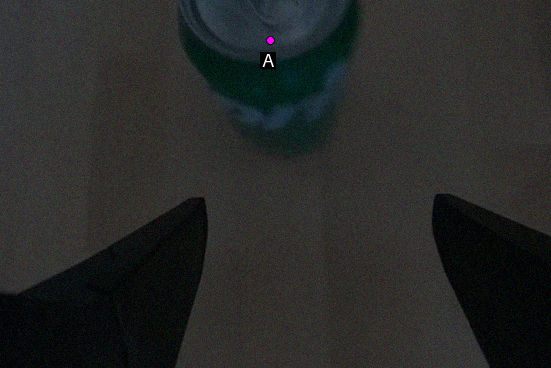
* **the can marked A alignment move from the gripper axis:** left: 1.3 cm, up: 4.6 cm
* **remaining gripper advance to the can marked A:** 3.2 cm
